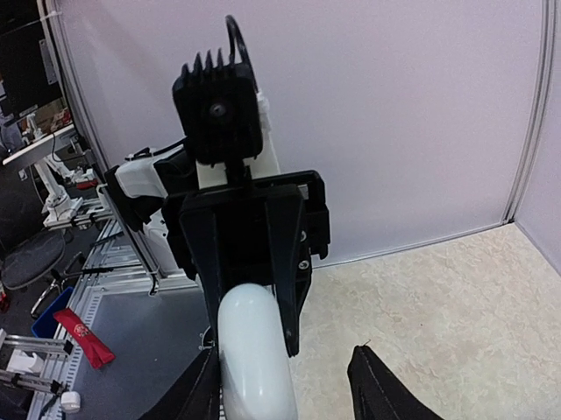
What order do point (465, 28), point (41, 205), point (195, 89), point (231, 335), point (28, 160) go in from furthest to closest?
point (41, 205) → point (28, 160) → point (465, 28) → point (195, 89) → point (231, 335)

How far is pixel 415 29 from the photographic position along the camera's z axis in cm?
43.8

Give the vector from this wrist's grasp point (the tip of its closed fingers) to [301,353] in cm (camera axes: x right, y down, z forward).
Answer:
(3.7, 21.9, 42.1)

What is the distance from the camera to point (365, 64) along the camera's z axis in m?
0.477

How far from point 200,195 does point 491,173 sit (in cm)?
76.3

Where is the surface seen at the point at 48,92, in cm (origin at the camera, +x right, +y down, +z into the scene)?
(-54.9, -27.5, 51.8)

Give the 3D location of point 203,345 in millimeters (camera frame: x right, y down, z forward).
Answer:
(-157, 274, 546)

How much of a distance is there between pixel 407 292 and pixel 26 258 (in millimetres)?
2066

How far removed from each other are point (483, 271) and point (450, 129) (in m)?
0.338

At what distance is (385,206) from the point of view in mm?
666

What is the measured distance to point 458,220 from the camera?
28.23 inches

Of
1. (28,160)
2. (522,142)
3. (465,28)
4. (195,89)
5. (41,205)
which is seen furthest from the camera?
(41,205)

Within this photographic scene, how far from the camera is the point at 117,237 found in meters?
0.888

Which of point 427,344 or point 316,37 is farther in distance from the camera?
point 427,344

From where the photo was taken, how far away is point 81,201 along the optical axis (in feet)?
3.523

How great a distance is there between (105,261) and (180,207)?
0.802 meters

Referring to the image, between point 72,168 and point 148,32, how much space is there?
0.786 m

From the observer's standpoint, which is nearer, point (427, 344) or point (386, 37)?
point (386, 37)

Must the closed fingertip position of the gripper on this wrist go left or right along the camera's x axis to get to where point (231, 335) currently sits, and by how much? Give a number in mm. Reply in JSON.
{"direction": "left", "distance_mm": 18}

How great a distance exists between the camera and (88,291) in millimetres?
699

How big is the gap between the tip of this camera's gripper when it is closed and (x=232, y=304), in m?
0.028

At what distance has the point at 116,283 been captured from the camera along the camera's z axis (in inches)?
28.15

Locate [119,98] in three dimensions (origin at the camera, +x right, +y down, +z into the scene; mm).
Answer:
(-299, -204, 471)

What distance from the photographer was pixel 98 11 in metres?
0.373

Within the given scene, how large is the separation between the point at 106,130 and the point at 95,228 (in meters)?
0.673

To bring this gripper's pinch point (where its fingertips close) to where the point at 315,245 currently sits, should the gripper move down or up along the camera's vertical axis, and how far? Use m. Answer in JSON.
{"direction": "up", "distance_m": 0.029}

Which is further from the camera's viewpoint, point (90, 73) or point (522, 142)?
point (522, 142)
